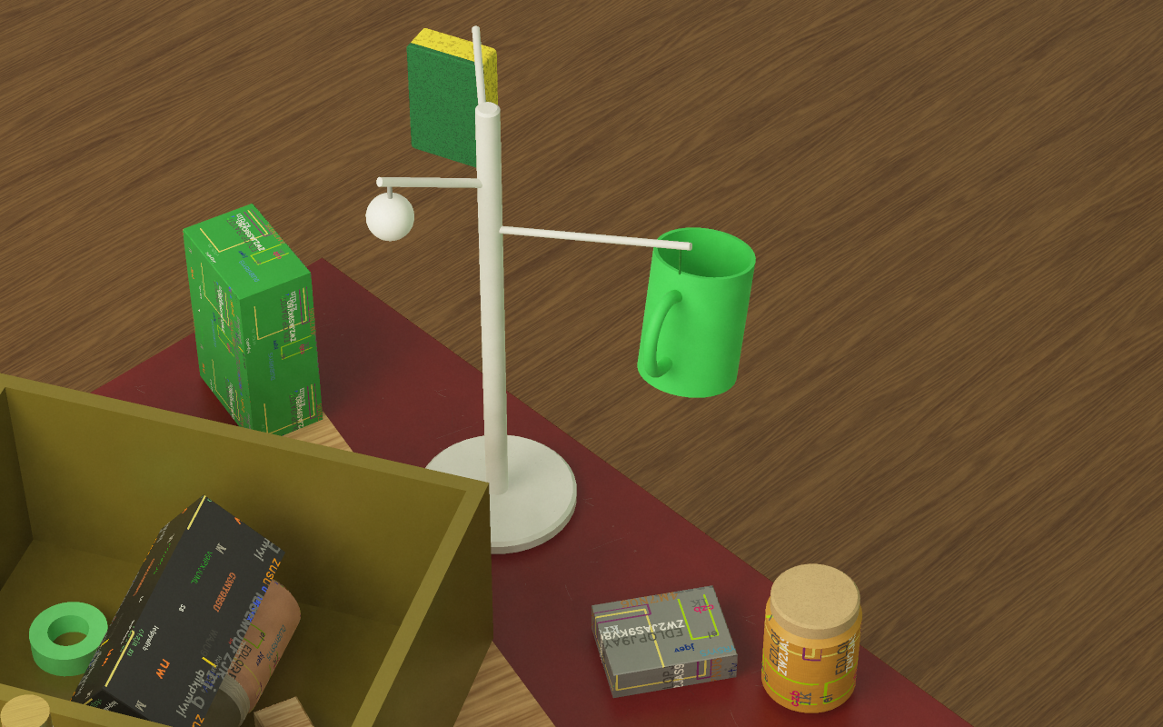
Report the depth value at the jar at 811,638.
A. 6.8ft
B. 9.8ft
A
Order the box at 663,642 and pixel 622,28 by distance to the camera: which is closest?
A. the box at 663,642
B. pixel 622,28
A
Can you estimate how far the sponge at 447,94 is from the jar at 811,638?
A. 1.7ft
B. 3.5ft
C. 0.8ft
A
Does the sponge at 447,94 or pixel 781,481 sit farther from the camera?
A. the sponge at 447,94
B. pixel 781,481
B
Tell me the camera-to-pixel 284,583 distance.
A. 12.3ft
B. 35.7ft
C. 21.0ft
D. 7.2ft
D
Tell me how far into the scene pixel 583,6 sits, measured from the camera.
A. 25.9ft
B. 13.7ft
B
